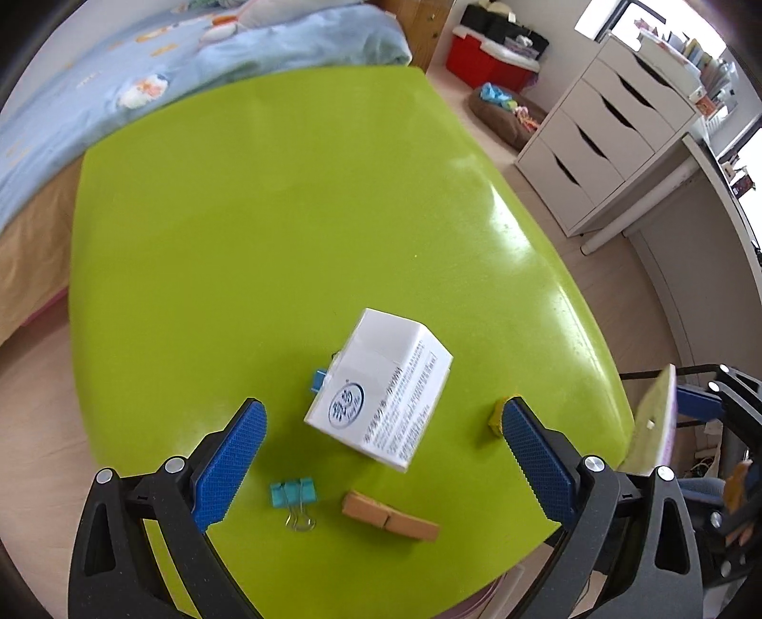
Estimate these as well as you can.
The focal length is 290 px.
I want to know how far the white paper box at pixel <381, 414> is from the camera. Looks like 11.9 centimeters.
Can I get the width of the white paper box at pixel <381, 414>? Probably around 5.7 centimeters.
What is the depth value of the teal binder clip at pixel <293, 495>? About 13.6 centimeters.
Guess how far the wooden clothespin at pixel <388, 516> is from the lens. I'd say 13.9 centimeters.
